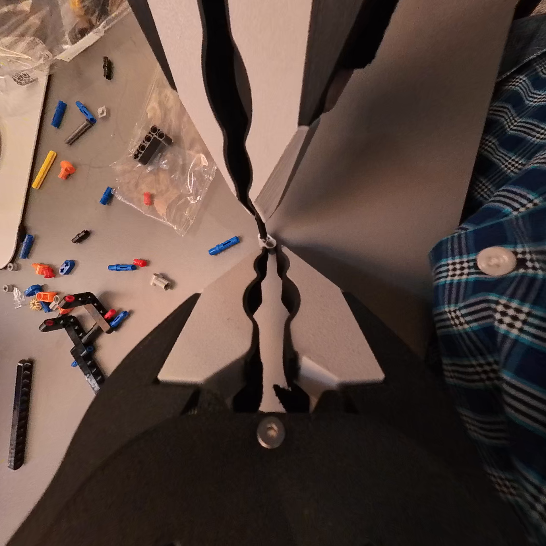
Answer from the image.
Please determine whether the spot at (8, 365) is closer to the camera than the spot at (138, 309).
No.
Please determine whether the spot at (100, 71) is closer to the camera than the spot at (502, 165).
No.
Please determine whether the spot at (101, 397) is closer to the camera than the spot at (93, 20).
Yes.
